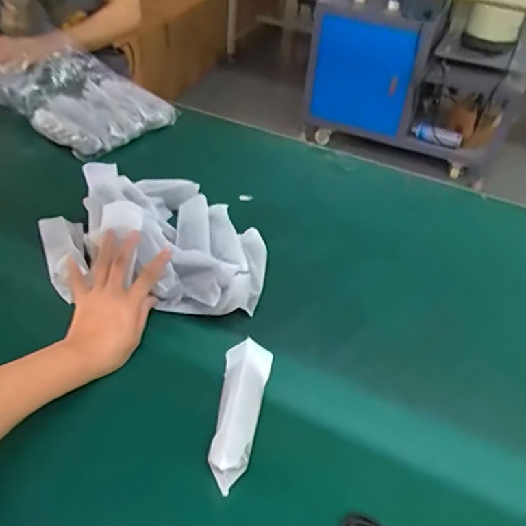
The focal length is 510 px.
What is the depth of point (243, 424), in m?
0.50
